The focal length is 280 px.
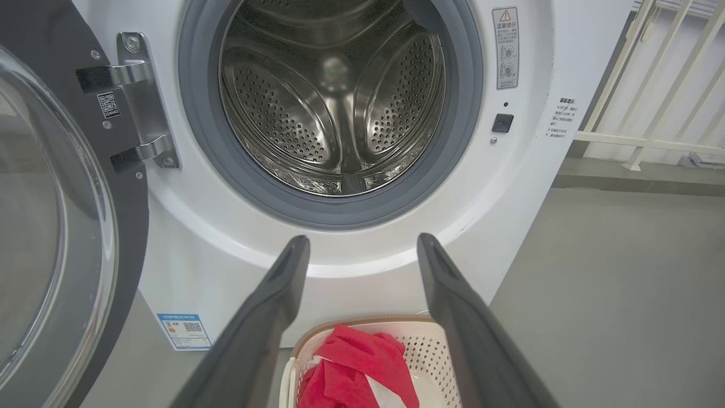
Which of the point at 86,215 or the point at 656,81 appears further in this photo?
the point at 656,81

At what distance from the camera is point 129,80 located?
0.853 feet

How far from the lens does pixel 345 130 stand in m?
0.642

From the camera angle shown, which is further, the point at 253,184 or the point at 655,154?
the point at 655,154

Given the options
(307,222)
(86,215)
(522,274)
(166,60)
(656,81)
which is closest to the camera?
(86,215)

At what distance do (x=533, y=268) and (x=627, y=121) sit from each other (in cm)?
102.7

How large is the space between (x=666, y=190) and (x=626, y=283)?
82.4 cm

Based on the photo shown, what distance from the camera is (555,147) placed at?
13.80 inches

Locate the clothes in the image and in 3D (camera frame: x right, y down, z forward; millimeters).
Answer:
(354, 368), at (-9, 236, 373)

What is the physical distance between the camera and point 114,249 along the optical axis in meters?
0.186

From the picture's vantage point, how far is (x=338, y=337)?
42.3 centimetres

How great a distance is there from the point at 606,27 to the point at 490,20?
12.5cm

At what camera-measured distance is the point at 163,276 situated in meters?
0.411

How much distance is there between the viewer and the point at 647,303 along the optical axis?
0.707m

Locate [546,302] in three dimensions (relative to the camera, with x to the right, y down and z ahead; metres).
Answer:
(0.479, 0.276, 0.698)

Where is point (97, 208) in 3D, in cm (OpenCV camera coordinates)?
(-17.5, 0.8, 17.6)

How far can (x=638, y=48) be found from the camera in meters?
1.063

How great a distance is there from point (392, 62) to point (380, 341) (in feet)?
1.635
